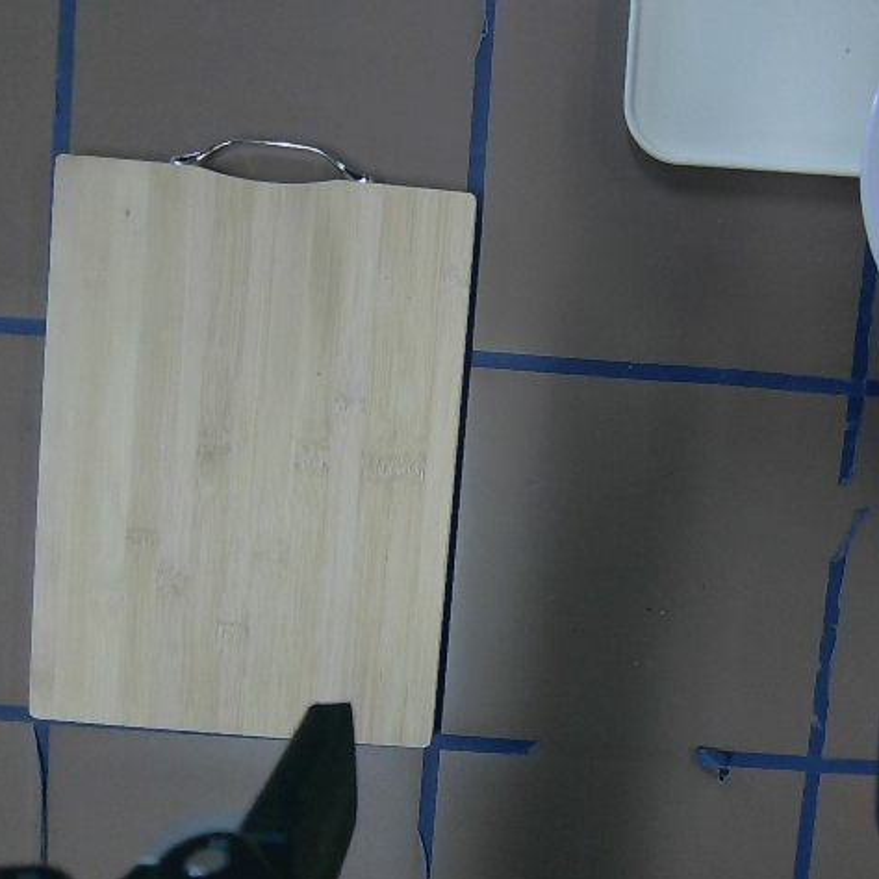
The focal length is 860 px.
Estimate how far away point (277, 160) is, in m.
0.503
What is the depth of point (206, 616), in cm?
51.3
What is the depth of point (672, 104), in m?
0.503
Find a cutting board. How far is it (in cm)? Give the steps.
Location: (258, 338)
Edges: (224, 731), (266, 183)
Span in the image = √((266 − 224)² + (731 − 183)²) = 550 px
True span ≈ 32.7 cm
Depth = focal length × true span / span in the image = 860 × 32.7 / 550 = 51.1 cm
